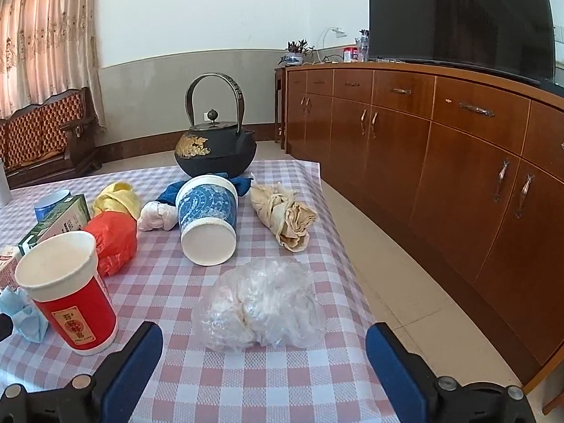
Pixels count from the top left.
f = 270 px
**If the black kettle at <211, 147> and the blue patterned cup at <206, 203> swapped places, would the black kettle at <211, 147> end up closer to the camera than it is now?**
yes

**To touch the blue patterned cup at <206, 203>, would the camera have to travel farther than the black kettle at <211, 147> is from it?**
no

**Which side of the image has the long wooden sideboard at <491, 177> in it, left or right?**
right

